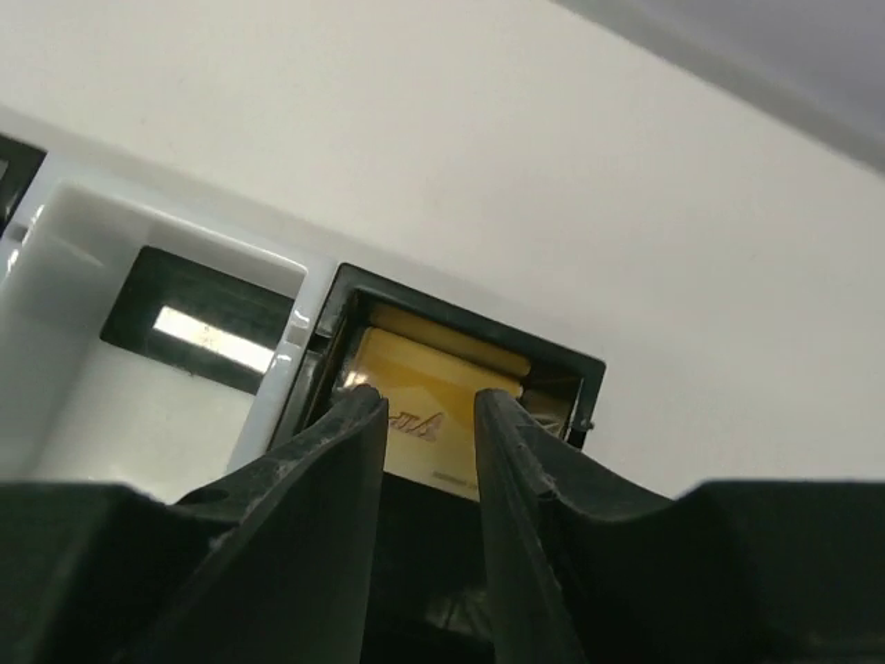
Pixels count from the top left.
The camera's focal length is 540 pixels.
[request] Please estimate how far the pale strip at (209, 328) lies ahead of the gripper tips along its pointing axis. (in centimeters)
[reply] 9.7
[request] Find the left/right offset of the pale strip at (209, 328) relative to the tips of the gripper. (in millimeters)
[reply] 117 left
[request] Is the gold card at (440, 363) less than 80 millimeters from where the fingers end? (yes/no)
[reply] No
